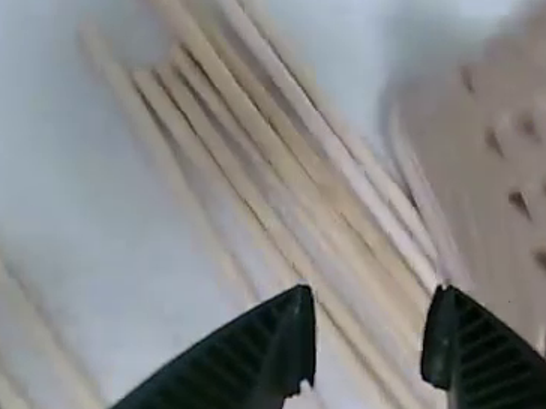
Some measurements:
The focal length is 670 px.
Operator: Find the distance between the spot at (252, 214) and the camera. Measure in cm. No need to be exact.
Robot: 20cm.
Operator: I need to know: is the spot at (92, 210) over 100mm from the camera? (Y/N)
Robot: Y.
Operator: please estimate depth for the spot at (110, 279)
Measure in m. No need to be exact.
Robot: 0.19m.
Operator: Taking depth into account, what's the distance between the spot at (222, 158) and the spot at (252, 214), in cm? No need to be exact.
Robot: 2cm.
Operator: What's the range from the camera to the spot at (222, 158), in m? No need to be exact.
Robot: 0.20m.
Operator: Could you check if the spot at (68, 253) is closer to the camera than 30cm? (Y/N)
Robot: Y.
